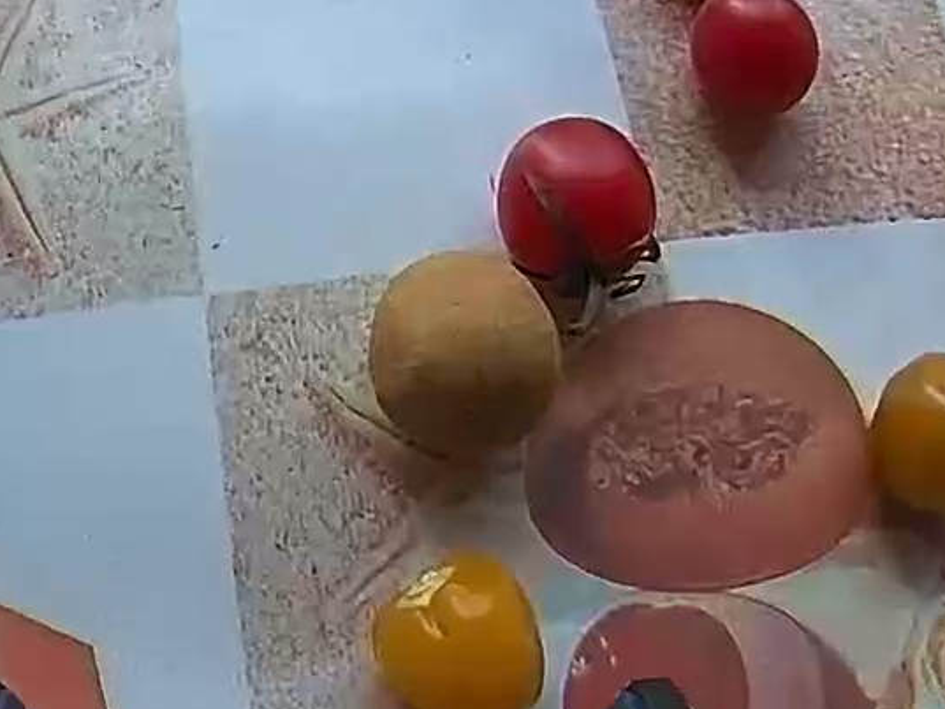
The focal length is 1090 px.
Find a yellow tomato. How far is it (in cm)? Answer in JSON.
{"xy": [456, 644], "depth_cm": 12.7}
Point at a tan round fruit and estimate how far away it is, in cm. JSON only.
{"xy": [465, 343], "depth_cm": 13.1}
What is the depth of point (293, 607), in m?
0.146
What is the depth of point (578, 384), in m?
0.151
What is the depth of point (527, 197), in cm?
13.8
